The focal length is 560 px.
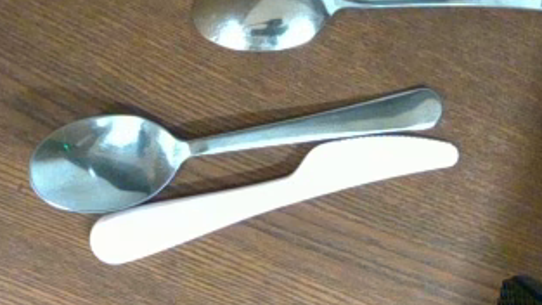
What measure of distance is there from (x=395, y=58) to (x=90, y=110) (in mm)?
149

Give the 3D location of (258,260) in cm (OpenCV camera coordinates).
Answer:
(-0.6, 4.9, 26.3)

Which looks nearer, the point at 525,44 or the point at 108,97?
the point at 108,97

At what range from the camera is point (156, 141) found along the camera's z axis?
25.0cm

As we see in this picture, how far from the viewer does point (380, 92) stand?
277 mm

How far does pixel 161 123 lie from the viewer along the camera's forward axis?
259 mm

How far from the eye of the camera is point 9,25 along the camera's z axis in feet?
0.82

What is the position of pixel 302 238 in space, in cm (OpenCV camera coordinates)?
(1.4, 3.9, 26.7)

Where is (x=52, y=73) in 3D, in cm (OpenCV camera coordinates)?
(-10.1, -3.7, 25.3)

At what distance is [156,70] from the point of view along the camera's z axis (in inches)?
10.25

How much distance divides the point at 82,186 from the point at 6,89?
64mm

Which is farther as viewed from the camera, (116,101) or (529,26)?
(529,26)

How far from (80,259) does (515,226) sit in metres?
0.21

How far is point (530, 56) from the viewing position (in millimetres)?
290

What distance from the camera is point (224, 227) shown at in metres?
0.26

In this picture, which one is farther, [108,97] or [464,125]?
[464,125]

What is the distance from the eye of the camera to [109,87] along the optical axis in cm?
25.7

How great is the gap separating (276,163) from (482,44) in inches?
4.78

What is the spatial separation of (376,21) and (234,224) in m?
0.12

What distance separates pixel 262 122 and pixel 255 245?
0.06 m

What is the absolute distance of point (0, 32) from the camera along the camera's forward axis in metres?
0.25
